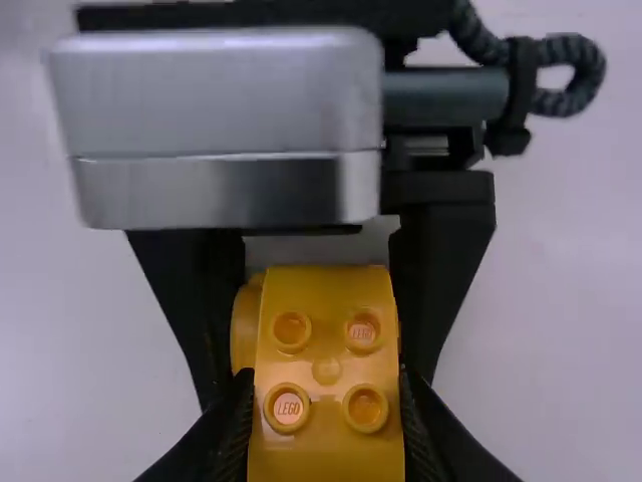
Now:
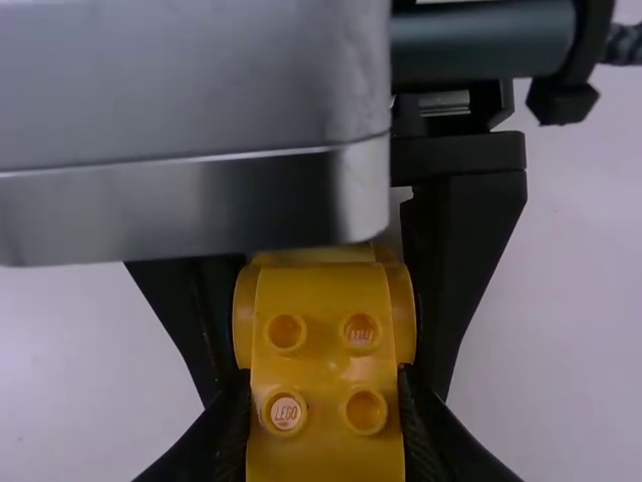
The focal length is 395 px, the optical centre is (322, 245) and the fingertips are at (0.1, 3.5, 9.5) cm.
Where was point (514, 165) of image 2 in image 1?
[484, 198]
